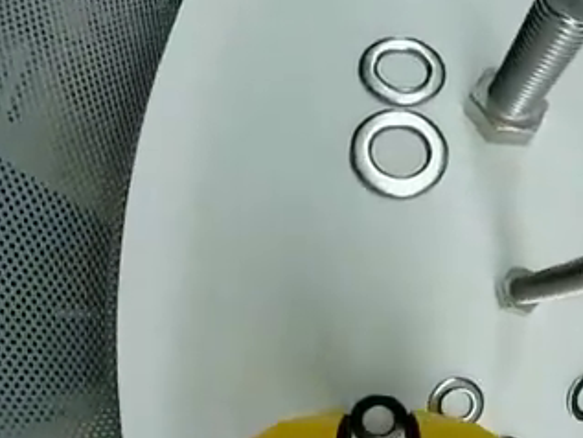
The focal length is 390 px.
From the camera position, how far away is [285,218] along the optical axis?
0.464ft

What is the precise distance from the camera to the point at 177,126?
0.162 metres

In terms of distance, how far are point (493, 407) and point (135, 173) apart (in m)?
0.169

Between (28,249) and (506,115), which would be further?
(28,249)

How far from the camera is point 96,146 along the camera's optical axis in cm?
17.9

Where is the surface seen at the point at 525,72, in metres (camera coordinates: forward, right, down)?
(0.101, 0.072, -0.049)

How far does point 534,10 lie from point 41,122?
0.196 meters

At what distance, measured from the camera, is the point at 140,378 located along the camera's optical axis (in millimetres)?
135

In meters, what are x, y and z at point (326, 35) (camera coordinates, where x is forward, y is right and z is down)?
(0.162, 0.013, -0.083)

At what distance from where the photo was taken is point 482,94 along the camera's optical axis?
129 millimetres

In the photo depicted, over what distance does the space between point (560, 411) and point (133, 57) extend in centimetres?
26.5

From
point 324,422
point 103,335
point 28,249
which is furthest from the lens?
point 103,335

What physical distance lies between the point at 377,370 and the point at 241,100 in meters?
0.119

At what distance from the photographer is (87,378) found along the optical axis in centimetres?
15.9

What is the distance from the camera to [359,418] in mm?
118

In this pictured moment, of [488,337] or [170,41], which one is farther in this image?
[170,41]

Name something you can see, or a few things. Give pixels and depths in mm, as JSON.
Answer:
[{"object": "thick upright stud", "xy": [537, 63], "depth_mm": 94}, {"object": "white table", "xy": [227, 264], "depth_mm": 141}, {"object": "thin threaded stud", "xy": [563, 282], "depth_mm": 79}, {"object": "small dark washer", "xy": [376, 418], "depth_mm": 117}]

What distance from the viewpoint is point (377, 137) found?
143mm
